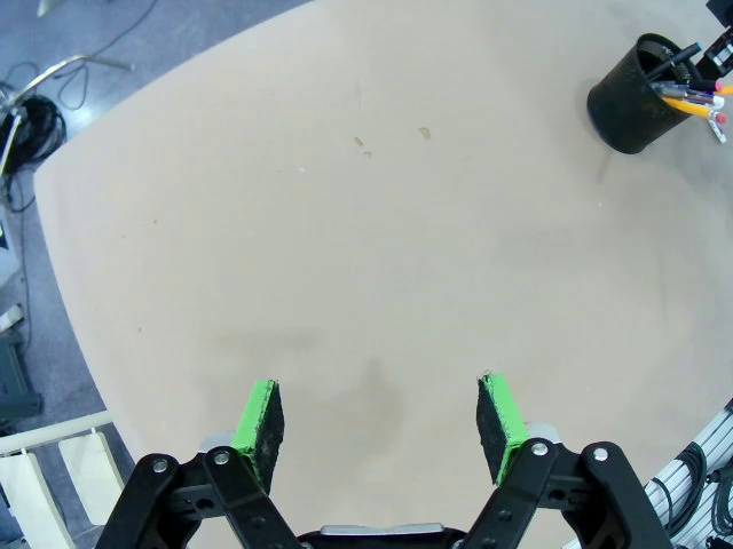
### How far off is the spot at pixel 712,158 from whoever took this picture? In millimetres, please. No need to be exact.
I'd estimate 341 millimeters.

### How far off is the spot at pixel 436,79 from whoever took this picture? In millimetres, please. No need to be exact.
I'd estimate 344 millimeters.

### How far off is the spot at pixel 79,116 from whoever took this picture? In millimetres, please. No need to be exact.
I'd estimate 1257 millimeters.

